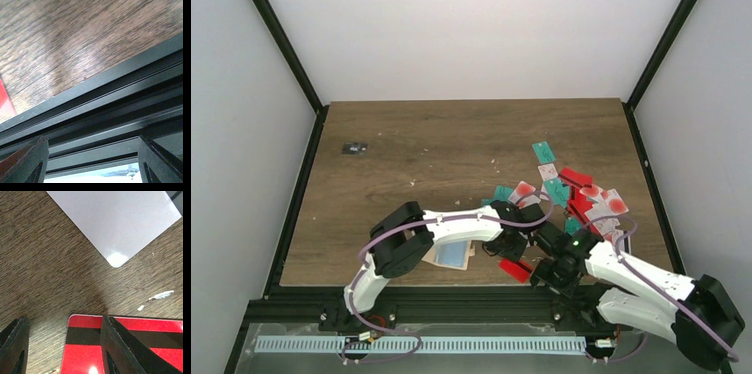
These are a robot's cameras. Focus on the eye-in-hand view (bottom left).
Query: What translation of the gripper, in its own frame, lands the fingertips on the white card located at [101, 196], in cm?
Result: Right: 1 cm, then up: 6 cm, then forward: 1 cm
